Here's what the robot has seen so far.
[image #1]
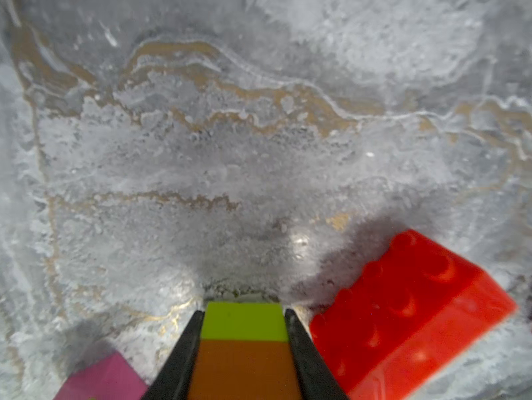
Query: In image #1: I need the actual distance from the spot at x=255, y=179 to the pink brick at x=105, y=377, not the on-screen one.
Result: approx. 0.104 m
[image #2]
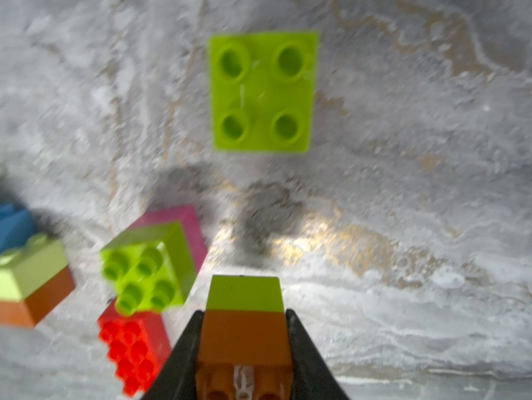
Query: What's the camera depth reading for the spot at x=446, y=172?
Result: approx. 0.113 m
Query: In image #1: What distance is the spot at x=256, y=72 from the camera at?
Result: approx. 0.080 m
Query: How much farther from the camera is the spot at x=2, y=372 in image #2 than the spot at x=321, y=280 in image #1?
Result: 0.079 m
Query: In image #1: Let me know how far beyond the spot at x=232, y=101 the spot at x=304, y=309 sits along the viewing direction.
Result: approx. 0.028 m
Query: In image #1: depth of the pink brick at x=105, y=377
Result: approx. 0.093 m
